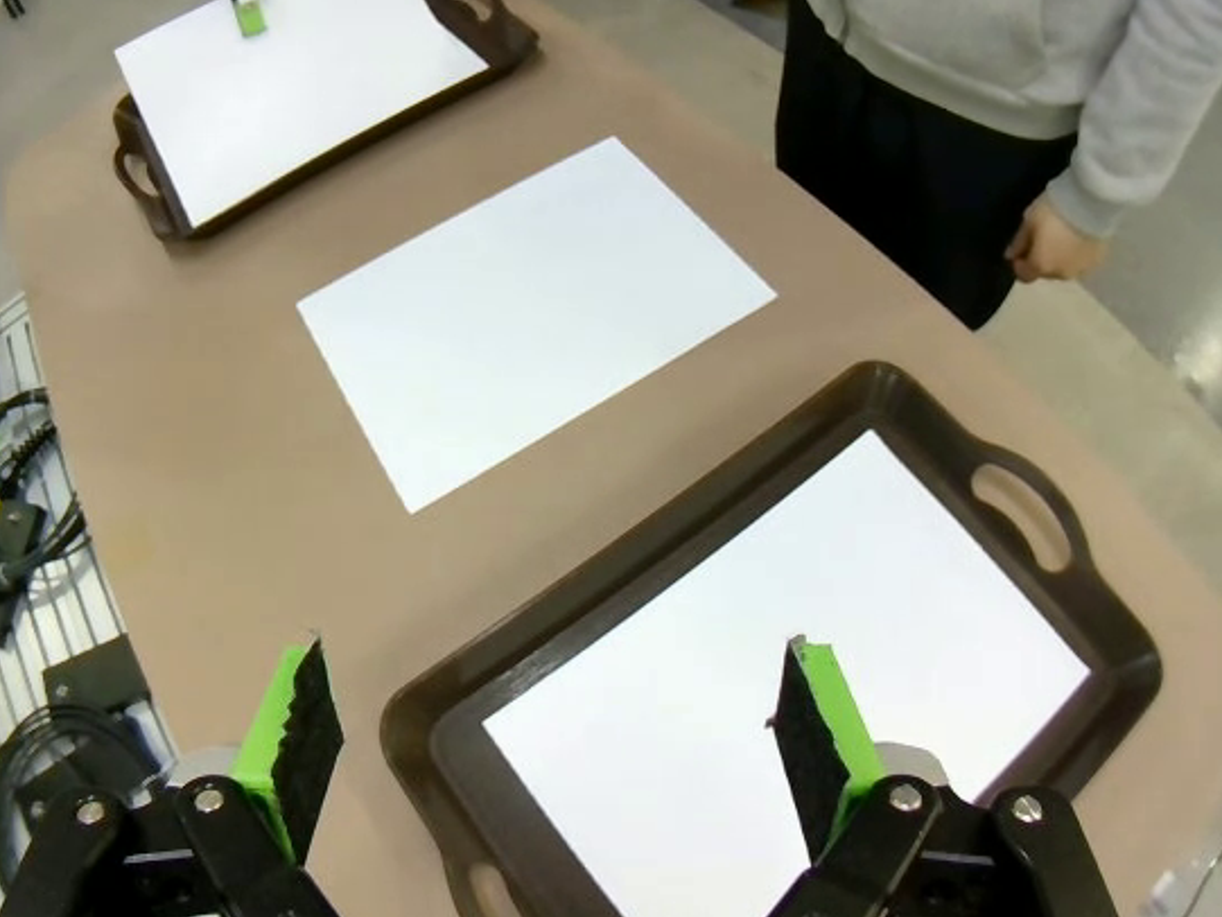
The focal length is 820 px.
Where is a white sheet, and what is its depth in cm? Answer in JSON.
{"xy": [556, 294], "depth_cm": 58.1}
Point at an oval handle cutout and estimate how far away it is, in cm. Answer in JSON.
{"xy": [997, 486], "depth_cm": 45.7}
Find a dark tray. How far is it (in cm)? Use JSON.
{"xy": [470, 798], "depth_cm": 41.4}
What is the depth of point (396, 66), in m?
0.739
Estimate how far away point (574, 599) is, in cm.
46.7
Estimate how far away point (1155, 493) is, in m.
1.310
